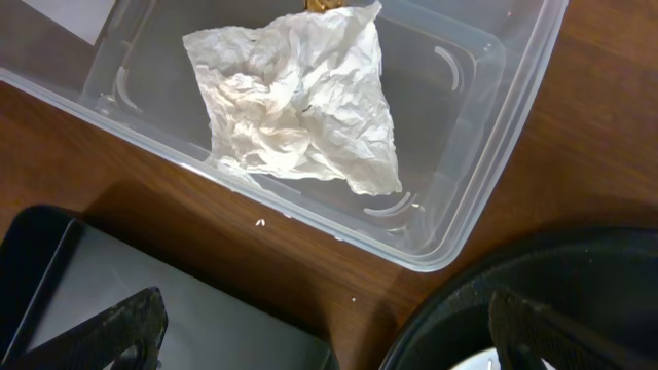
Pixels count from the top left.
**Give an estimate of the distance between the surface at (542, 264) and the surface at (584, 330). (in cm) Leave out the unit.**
21.7

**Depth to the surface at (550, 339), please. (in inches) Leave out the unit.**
2.8

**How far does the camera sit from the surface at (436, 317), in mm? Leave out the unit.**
255

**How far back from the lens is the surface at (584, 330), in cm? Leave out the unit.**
6.7

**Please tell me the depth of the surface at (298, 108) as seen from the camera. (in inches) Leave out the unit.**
10.0

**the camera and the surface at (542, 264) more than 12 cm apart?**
Yes.

